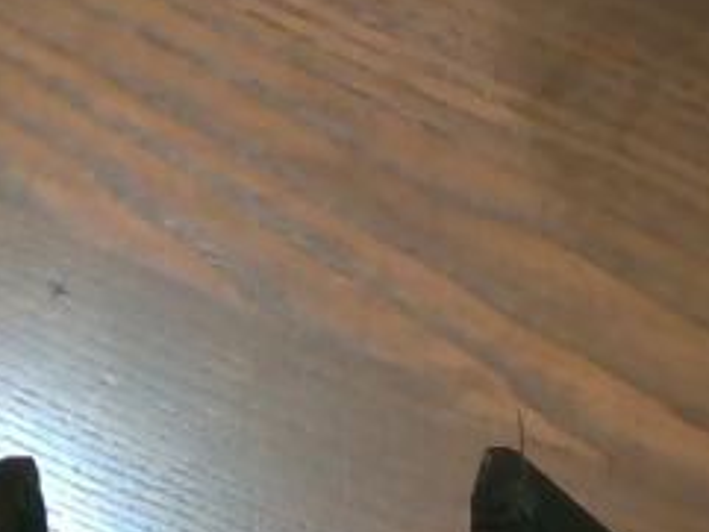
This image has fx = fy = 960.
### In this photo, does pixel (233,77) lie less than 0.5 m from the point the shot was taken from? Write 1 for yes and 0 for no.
1

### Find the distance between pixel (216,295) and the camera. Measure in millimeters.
276 mm

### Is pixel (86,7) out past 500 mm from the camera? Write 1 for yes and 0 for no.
0

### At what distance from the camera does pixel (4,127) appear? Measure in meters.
0.27 m

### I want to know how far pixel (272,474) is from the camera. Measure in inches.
11 in

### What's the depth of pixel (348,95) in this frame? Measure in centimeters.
28 cm

